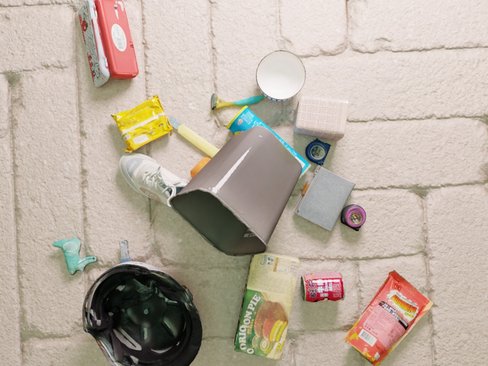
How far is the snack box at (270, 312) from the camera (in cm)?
110.4
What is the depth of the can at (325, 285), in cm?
110.0
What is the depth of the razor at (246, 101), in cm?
113.4
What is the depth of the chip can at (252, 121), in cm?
110.9
